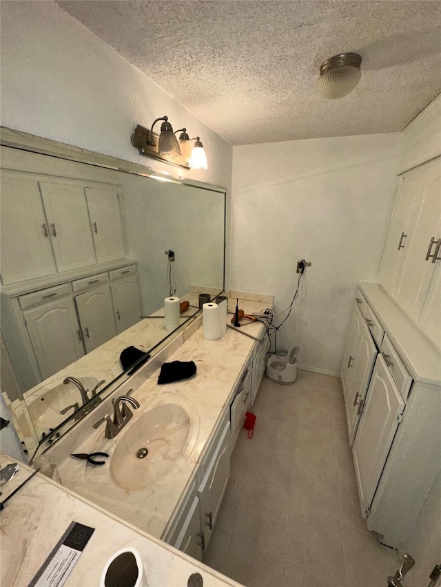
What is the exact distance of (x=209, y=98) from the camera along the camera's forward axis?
49.1 inches

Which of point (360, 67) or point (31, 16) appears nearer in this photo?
point (31, 16)

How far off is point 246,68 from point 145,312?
1.27 m

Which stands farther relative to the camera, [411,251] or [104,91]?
[411,251]

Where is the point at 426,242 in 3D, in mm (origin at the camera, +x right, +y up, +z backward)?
(1122, 278, -1247)

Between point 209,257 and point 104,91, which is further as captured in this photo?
point 209,257

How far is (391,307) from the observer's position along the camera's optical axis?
1.53 m

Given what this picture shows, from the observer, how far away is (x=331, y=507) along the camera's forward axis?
4.56 ft

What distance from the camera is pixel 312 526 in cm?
131

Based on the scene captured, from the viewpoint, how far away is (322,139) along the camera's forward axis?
1891mm

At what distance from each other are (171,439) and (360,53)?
177 centimetres

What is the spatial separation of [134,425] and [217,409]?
1.23 feet

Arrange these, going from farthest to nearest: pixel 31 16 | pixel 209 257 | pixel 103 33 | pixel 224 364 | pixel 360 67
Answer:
1. pixel 209 257
2. pixel 224 364
3. pixel 360 67
4. pixel 103 33
5. pixel 31 16

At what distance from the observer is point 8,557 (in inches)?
19.7

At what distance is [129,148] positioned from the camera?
102 cm

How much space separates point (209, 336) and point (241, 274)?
997 millimetres

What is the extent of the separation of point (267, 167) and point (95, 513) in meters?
2.40

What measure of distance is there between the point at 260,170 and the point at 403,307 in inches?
63.3

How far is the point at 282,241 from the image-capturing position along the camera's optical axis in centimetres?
222

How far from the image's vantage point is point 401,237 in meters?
1.59

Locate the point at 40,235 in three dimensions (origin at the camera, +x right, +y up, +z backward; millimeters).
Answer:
(-614, 198, -782)

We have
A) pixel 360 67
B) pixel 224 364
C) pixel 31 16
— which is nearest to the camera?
pixel 31 16

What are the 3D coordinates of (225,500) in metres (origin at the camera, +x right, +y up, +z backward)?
(0.03, -1.29, -1.42)
